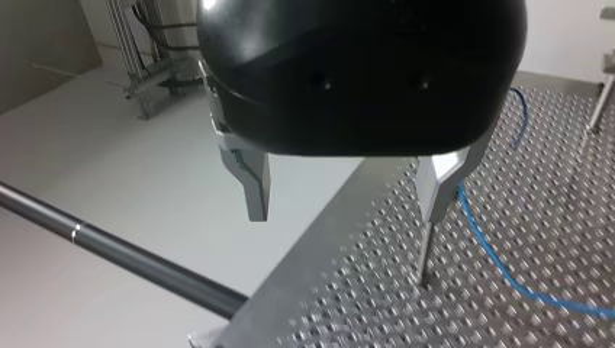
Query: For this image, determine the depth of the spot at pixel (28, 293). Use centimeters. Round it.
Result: 135
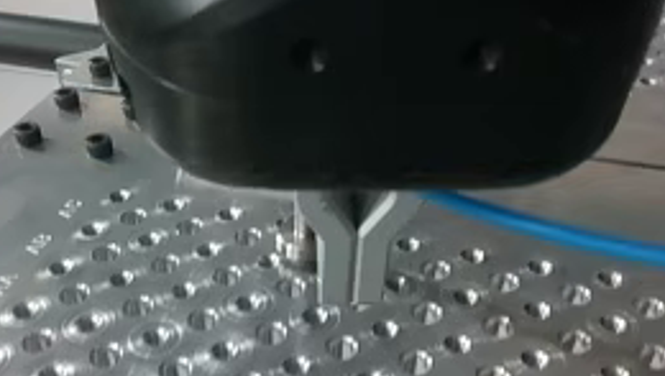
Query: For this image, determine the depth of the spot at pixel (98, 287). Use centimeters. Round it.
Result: 23
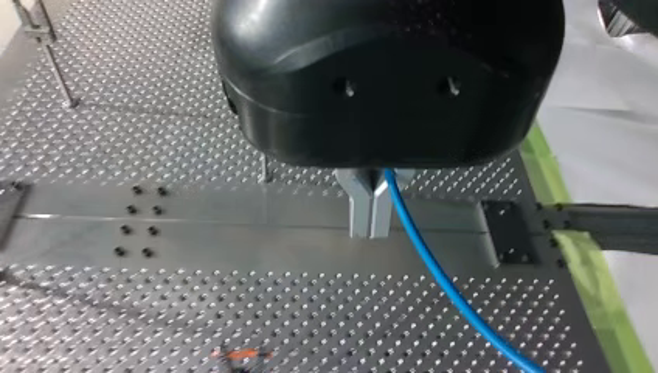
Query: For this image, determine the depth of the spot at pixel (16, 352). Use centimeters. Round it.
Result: 46
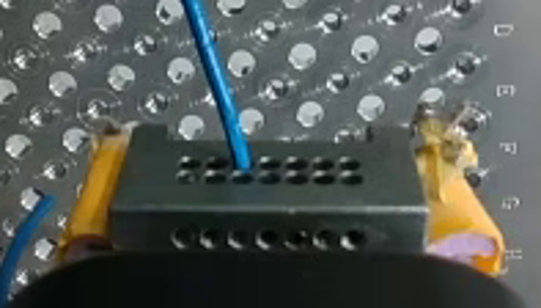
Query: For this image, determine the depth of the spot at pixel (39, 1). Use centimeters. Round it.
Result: 29
